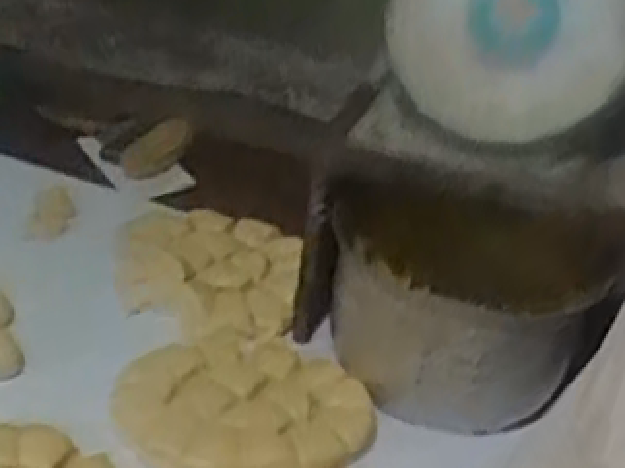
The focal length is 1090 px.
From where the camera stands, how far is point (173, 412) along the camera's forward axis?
897 mm

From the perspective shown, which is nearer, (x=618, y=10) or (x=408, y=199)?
(x=618, y=10)

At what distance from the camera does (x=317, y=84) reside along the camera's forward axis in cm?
160.8

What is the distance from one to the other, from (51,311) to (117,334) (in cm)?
7.9

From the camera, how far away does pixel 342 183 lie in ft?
3.140

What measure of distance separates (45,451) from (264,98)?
2.471ft

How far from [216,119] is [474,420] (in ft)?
1.813

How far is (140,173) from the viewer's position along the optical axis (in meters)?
1.211

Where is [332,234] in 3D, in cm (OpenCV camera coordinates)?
(1.8, 0.0, 98.1)

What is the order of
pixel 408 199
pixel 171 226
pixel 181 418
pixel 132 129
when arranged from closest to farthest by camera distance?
1. pixel 181 418
2. pixel 408 199
3. pixel 171 226
4. pixel 132 129

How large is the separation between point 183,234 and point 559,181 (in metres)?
0.387

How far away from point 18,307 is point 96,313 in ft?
0.244

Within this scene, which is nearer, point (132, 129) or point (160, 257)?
point (160, 257)

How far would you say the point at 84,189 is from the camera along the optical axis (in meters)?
1.152

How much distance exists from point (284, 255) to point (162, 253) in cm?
12.3

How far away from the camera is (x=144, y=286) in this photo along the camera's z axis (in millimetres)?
1025

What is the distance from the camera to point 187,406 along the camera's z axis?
90.6 cm

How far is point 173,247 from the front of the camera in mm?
1079

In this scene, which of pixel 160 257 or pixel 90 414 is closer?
pixel 90 414

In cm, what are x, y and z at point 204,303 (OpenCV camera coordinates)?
(-10.2, 6.6, 103.0)

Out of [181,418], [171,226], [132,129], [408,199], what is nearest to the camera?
[181,418]

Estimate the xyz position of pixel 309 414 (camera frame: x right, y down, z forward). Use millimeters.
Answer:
(-2, 153, 925)

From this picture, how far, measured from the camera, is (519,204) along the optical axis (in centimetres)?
92.3
